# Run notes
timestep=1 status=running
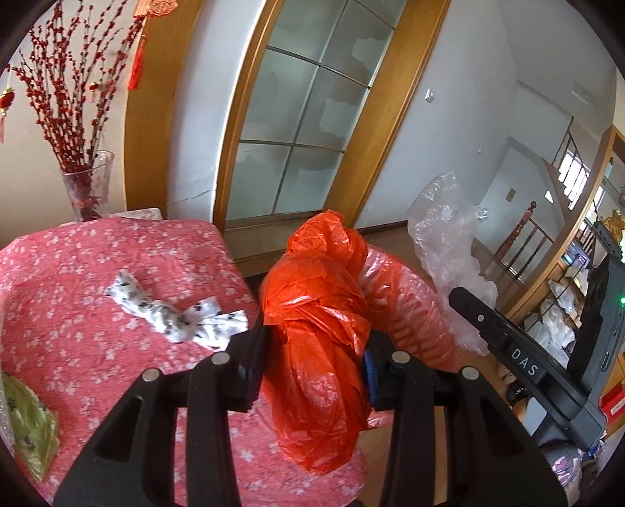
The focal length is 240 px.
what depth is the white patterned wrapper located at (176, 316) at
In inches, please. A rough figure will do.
7 inches.
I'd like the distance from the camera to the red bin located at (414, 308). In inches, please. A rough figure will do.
15 inches.
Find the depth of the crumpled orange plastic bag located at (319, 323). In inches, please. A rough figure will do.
4 inches.
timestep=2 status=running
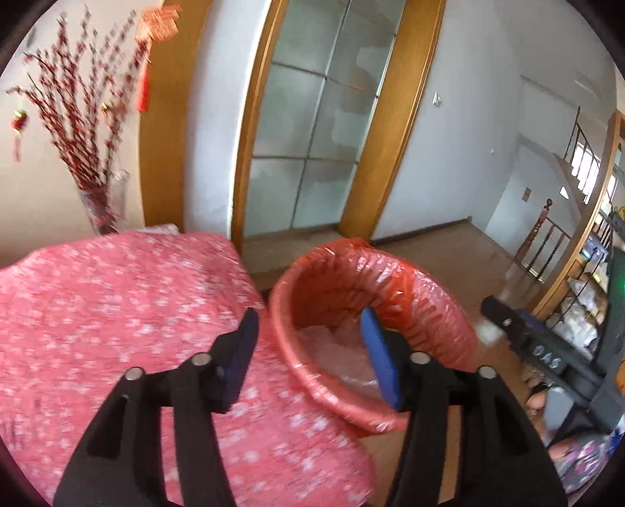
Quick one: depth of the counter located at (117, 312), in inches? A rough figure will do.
8 inches.
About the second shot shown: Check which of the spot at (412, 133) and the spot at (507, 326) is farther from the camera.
The spot at (412, 133).
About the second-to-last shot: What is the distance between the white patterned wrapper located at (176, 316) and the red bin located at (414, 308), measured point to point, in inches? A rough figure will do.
14 inches.
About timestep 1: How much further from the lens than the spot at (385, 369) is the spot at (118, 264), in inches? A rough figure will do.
5 inches.
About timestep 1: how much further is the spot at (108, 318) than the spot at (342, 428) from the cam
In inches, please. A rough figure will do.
4 inches.
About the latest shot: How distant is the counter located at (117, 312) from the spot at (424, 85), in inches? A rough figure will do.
64 inches.
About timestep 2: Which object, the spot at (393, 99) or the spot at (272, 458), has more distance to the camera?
The spot at (393, 99).
